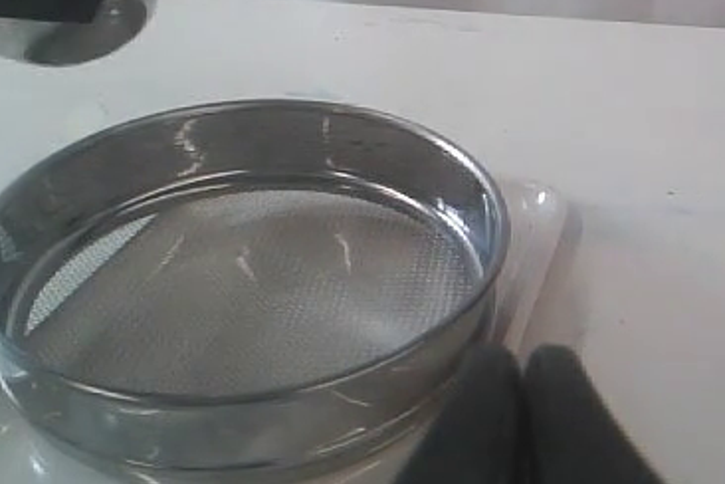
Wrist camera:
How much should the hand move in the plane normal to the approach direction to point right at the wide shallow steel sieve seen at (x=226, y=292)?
11.8 cm to the left; 12.4 cm down
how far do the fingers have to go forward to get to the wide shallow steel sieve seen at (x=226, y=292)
27.4 cm
